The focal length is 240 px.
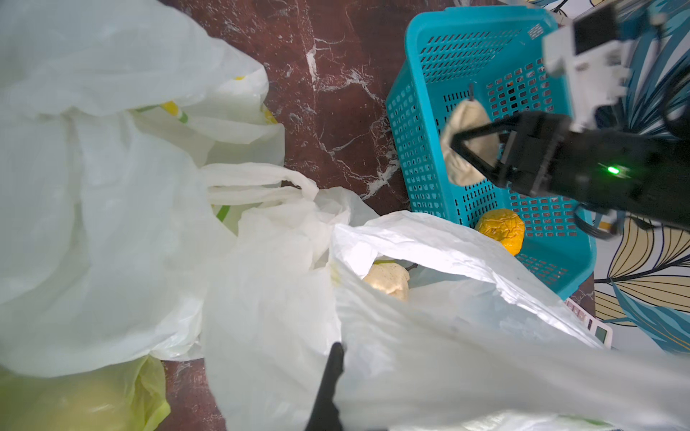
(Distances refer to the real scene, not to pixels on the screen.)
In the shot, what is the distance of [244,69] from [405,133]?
209mm

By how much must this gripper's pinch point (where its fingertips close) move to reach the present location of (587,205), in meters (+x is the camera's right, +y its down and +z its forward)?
(0.208, -0.058, 0.111)

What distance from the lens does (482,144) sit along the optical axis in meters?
0.267

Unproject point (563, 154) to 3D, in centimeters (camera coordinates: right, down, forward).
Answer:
(18.8, -4.9, 20.7)

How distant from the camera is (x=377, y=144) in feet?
1.111

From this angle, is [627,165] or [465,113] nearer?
[627,165]

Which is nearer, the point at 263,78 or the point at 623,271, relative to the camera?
the point at 263,78

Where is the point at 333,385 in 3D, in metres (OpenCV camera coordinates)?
(-0.003, 0.047, 0.071)

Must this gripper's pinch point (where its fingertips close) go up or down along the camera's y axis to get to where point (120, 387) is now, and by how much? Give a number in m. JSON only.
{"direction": "down", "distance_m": 0.074}

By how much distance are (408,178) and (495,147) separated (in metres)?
0.107

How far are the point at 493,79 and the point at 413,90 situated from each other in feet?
0.764

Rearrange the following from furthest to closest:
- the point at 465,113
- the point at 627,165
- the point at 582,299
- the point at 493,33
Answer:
the point at 582,299
the point at 493,33
the point at 465,113
the point at 627,165

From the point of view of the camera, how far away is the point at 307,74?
301 mm

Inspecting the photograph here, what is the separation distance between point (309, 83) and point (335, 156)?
3.55 inches

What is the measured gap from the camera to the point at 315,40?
0.306 metres

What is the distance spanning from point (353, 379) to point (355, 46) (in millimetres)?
364

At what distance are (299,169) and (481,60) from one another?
31.3 cm

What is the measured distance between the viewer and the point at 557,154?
8.25 inches

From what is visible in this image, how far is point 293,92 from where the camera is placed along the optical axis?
0.295m

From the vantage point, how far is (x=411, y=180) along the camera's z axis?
1.078 feet

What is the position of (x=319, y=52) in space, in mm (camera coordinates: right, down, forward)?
(-31, -193, 308)

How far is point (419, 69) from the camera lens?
23.7 cm

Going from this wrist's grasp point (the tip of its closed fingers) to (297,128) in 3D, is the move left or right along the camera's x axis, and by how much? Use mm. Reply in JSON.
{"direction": "left", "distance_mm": 58}

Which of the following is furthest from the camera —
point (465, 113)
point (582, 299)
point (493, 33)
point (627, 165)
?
point (582, 299)

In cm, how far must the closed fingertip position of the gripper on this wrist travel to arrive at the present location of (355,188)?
24.6

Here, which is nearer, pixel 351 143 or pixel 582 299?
pixel 351 143

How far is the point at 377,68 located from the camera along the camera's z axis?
1.117ft
